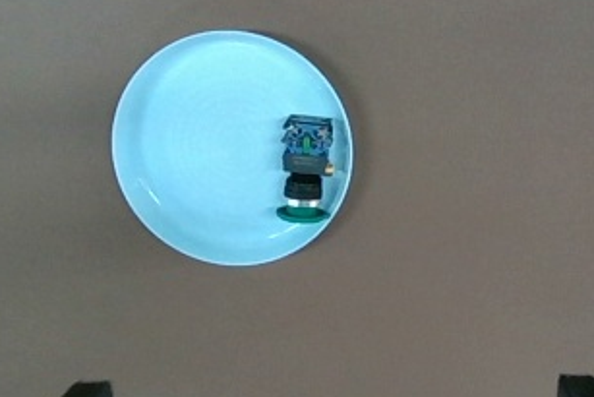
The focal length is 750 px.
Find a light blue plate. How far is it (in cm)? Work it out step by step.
Position in the image: (202, 113)
Edge pixels: (113, 148), (351, 148)
Size in the image = 351 - 113 = 238 px
True size ≈ 18.2 cm
Depth = focal length · true size / size in the image = 750 · 18.2 / 238 = 57.4 cm
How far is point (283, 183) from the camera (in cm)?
58.2
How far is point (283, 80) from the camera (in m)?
0.570
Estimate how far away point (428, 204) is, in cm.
58.8
